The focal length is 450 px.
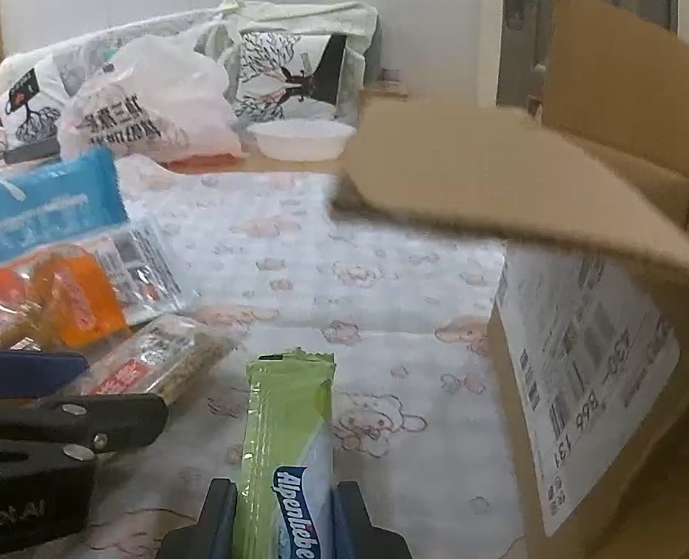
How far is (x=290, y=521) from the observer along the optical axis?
10.0cm

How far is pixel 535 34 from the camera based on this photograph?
5.496 ft

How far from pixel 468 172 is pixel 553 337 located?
3.41 inches

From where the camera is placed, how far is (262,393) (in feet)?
0.457

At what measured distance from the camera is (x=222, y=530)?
8.6 cm

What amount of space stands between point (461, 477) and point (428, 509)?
0.067 feet

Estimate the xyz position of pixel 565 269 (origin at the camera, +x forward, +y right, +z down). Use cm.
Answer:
(13.8, 7.3, -0.7)

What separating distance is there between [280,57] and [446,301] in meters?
1.484

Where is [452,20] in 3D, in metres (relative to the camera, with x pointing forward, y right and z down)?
(1.539, 0.448, -1.038)

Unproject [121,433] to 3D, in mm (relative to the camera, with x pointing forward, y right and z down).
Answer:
(118, -67, 45)

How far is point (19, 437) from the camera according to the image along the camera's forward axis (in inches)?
3.15

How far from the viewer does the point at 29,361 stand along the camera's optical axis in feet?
0.452

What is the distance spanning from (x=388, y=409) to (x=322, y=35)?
5.229 feet

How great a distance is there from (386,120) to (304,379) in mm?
86

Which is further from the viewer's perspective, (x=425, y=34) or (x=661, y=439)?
(x=425, y=34)

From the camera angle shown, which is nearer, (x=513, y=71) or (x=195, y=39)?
(x=195, y=39)

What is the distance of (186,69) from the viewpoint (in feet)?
1.571

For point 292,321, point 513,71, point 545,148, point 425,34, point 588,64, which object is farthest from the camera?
point 513,71

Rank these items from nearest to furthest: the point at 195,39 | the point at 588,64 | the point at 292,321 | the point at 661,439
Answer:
the point at 661,439 < the point at 588,64 < the point at 292,321 < the point at 195,39

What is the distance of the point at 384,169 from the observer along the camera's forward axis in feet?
0.242

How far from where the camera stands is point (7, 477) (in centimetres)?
5.8

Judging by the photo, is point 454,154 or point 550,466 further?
point 550,466

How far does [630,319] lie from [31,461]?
135mm
